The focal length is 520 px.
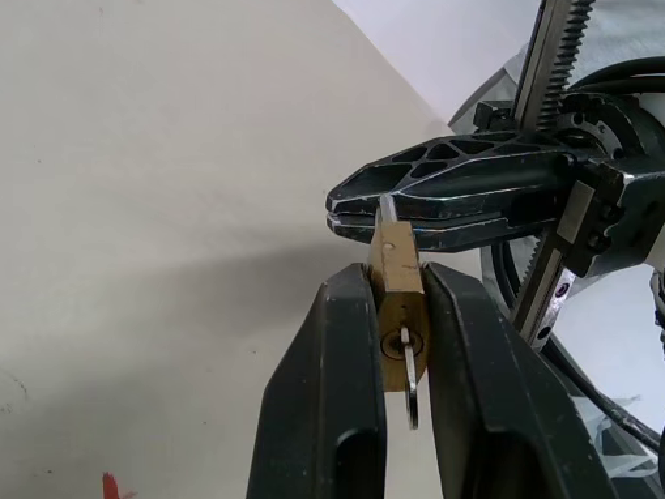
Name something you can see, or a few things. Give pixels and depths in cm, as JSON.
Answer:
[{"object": "brass padlock", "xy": [399, 312], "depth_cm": 8.8}, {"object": "key", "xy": [412, 371], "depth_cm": 9.0}]

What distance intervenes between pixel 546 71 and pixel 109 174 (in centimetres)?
15.7

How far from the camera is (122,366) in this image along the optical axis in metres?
0.156

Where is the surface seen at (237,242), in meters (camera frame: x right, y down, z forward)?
(-0.041, -0.003, 0.226)

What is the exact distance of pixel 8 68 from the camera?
0.621ft

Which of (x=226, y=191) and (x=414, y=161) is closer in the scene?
(x=414, y=161)

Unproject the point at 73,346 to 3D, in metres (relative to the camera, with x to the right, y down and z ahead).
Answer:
(-0.074, 0.028, 0.149)

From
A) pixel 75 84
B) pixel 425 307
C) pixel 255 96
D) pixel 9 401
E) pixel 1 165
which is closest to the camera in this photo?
pixel 425 307

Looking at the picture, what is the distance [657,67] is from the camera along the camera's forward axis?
0.151 metres

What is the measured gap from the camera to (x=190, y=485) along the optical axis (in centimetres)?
15.0

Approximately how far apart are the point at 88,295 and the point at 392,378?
11.1cm

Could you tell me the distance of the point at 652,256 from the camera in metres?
0.153

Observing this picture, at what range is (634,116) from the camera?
0.489ft

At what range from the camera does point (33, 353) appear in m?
0.141

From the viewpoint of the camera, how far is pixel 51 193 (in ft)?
0.567

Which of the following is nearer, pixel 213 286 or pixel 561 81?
pixel 561 81

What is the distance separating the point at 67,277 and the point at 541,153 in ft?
0.477

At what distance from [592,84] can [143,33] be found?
0.717 feet
